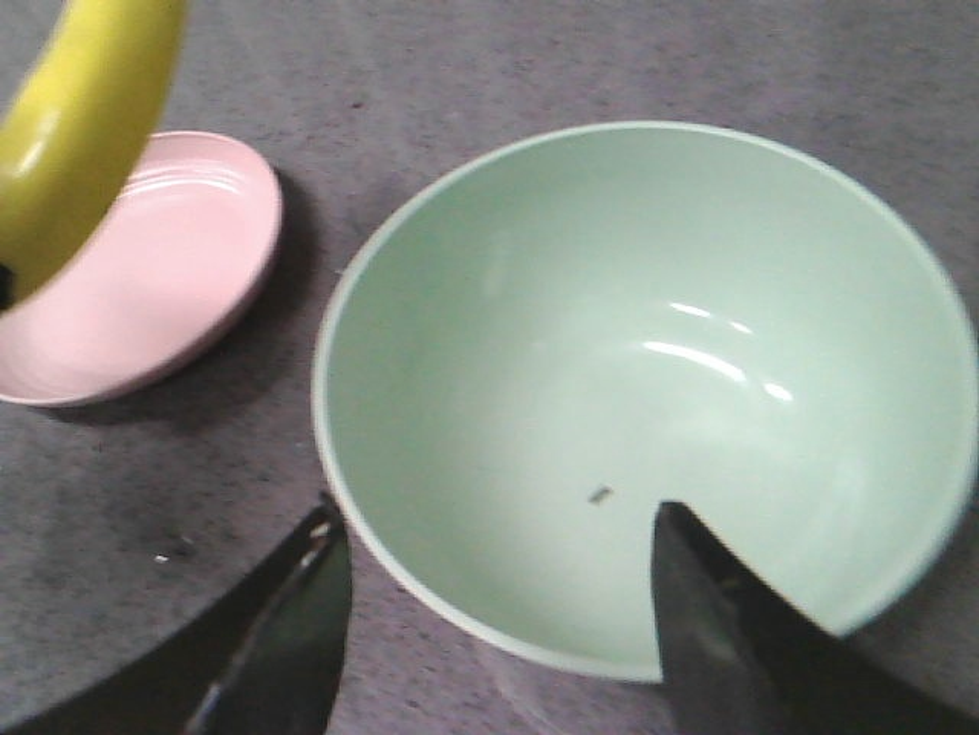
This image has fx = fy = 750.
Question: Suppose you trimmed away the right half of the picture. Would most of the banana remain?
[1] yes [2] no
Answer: 1

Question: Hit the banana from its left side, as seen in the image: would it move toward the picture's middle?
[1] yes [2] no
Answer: 1

